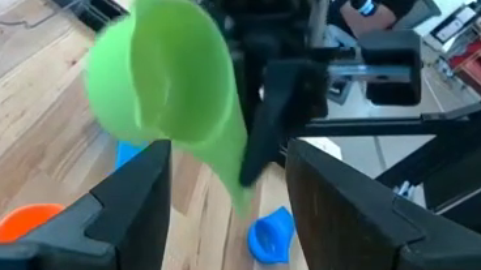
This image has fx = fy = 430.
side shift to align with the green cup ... 3 centimeters left.
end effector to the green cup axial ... 9 centimeters.
